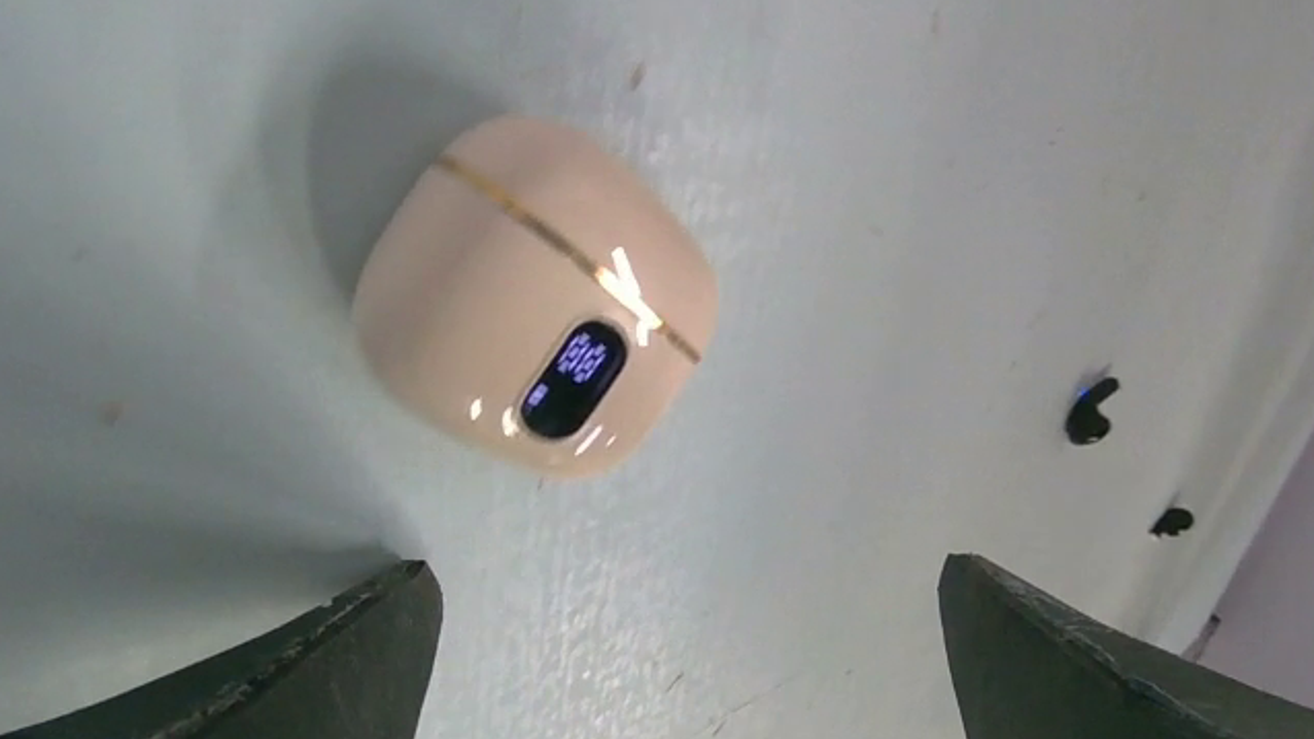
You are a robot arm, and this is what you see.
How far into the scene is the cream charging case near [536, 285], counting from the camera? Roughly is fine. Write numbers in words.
eleven centimetres

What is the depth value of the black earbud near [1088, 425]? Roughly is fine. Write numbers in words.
thirty-three centimetres

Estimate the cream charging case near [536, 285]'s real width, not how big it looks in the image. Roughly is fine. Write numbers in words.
five centimetres

